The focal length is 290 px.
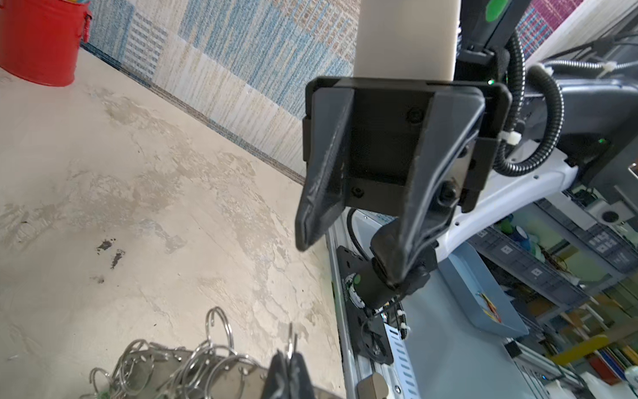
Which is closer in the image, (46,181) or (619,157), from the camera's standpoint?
(46,181)

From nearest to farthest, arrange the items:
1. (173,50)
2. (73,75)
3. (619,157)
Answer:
(619,157) → (73,75) → (173,50)

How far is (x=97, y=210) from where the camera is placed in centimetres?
29.3

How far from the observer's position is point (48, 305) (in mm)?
209

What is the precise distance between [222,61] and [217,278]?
1.433ft

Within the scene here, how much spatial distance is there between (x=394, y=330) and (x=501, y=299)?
50.1 centimetres

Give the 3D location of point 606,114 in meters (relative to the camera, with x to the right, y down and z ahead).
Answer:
(0.293, -0.082, 0.335)

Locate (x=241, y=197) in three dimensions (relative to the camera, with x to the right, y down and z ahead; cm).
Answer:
(-13.6, -0.4, 48.3)

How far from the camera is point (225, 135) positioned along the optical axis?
656 mm

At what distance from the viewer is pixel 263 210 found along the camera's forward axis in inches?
19.59

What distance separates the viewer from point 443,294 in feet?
2.367

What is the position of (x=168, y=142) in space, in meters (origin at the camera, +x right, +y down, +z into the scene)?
(-0.253, -0.089, 0.455)

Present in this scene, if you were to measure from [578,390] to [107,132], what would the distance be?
1166 millimetres

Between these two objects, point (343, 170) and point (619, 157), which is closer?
point (343, 170)

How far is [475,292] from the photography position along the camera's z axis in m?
0.833

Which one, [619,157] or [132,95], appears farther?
[132,95]

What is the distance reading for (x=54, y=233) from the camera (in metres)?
0.247

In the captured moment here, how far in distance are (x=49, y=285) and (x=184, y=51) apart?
1.620ft

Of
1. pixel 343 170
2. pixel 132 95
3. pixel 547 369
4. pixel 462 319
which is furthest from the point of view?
pixel 547 369

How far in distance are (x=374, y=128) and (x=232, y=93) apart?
537 mm

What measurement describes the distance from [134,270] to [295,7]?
0.503m

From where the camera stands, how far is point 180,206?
0.376m

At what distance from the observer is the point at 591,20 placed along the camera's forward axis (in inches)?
23.69
